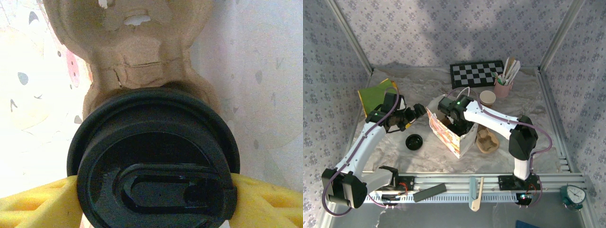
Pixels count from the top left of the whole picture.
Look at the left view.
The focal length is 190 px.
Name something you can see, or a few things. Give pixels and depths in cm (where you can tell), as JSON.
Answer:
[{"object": "black lid", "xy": [153, 161], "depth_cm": 7.7}, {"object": "brown pulp tray", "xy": [137, 47]}]

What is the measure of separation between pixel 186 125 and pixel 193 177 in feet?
0.07

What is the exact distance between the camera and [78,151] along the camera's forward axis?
90 mm

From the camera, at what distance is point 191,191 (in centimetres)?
8.0

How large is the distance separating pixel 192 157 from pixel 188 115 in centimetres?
1.9

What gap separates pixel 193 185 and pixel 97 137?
0.152 ft

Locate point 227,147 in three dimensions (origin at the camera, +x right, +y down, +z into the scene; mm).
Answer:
(39, 17, 95)

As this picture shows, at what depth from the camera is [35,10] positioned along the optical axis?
11.2 centimetres

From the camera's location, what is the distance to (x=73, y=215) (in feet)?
0.26

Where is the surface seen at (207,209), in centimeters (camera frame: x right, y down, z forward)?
(2.5, 4.2, 8.1)

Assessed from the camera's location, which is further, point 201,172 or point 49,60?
point 49,60

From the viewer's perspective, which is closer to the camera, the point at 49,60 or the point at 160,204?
the point at 160,204

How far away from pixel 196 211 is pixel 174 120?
42 millimetres

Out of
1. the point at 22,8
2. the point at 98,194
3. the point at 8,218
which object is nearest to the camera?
the point at 8,218

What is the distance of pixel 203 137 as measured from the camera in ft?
0.25

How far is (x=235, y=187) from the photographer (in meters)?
0.08

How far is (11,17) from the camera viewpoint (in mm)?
97

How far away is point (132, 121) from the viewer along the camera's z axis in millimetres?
75
